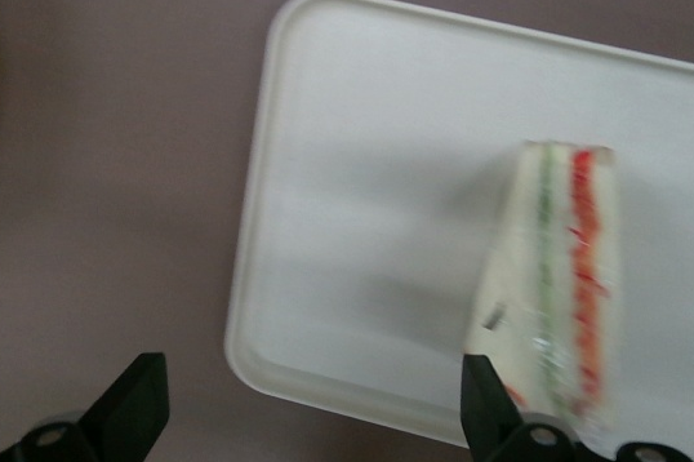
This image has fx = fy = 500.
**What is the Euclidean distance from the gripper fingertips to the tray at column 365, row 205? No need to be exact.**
16 cm

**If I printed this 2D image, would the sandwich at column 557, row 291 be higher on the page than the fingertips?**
yes

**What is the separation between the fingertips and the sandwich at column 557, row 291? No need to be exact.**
14 cm

